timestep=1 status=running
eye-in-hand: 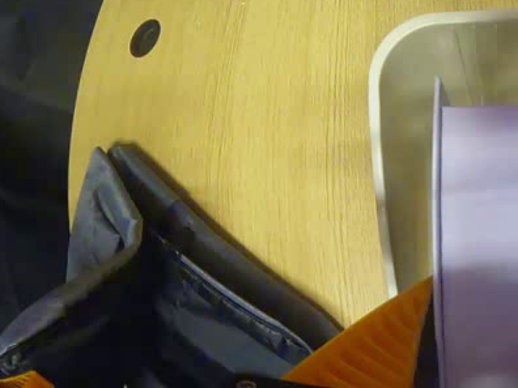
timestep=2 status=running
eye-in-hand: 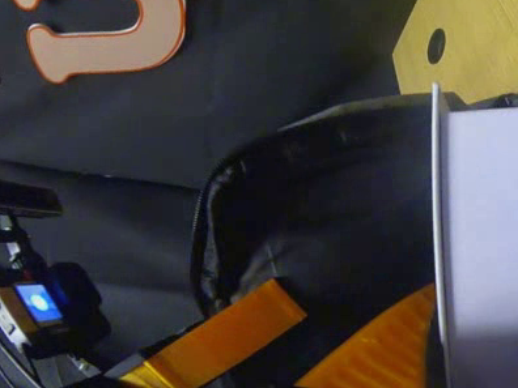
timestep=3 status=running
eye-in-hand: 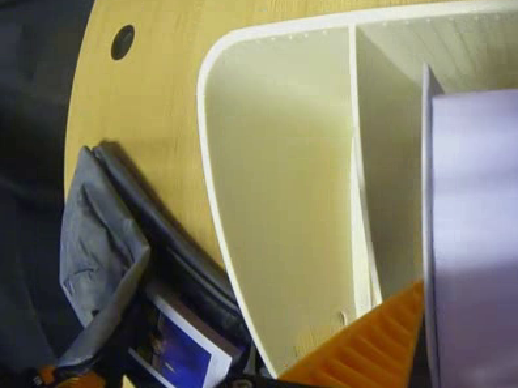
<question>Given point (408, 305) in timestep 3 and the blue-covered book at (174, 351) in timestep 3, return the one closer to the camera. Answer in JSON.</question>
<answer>{"value": "point (408, 305) in timestep 3"}</answer>
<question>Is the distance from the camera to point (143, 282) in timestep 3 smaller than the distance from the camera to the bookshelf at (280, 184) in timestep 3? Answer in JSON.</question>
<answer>{"value": false}</answer>
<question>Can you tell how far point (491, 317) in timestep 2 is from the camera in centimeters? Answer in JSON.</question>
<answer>{"value_cm": 10.4}</answer>
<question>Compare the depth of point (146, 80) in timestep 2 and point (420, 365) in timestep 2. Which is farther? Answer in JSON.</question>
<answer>{"value": "point (146, 80) in timestep 2"}</answer>
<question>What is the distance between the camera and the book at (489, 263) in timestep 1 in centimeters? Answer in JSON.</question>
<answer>{"value_cm": 11.3}</answer>
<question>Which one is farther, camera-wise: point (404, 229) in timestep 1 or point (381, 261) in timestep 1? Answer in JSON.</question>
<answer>{"value": "point (381, 261) in timestep 1"}</answer>
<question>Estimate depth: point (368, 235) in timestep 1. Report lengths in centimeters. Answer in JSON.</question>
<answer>{"value_cm": 35.2}</answer>
